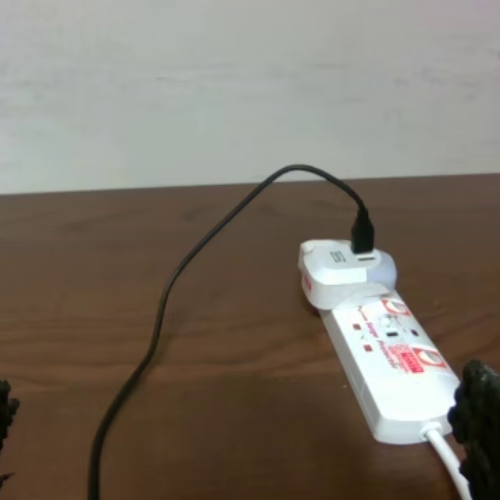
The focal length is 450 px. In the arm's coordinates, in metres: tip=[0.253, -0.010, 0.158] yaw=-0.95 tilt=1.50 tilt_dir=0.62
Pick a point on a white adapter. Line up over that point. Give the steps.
White adapter: pixel (340, 261)
Spot straight below the gripper: below the picture
Gap right in the picture ~ 0.091 m
Gap up in the picture ~ 0.244 m
Picture right, in the arm's axes = (cos(yaw), sin(yaw)) = (cos(-0.95), sin(-0.95)) = (0.582, -0.813)
Picture up, in the arm's axes = (-sin(yaw), cos(yaw)) = (0.813, 0.582)
Move = gap right * picture right + gap up * picture up = 0.091 * (0.582, -0.813) + 0.244 * (0.813, 0.582) = (0.251, 0.068) m
Target = tip + move = (0.253, -0.010) + (0.251, 0.068) = (0.504, 0.058) m
Distance to move = sqrt(0.251**2 + 0.068**2) = 0.260 m
Already lined up (within 0.02 m)? 0.260 >= 0.02, so no
